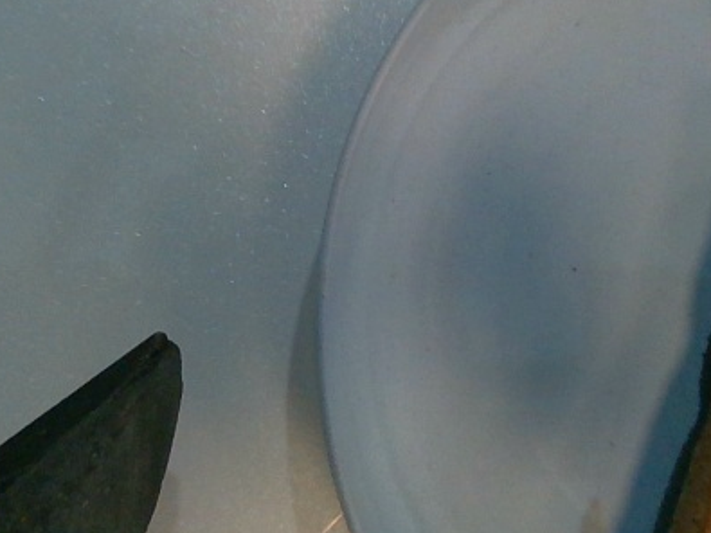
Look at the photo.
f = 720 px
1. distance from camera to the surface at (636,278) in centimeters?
15.3
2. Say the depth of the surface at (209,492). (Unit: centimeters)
14.6
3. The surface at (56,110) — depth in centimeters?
14.6
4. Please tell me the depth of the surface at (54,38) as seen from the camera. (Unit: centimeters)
14.7
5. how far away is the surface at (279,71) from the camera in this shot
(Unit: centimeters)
15.0
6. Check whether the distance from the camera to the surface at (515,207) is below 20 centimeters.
Yes.
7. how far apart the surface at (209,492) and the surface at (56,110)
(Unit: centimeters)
8.2
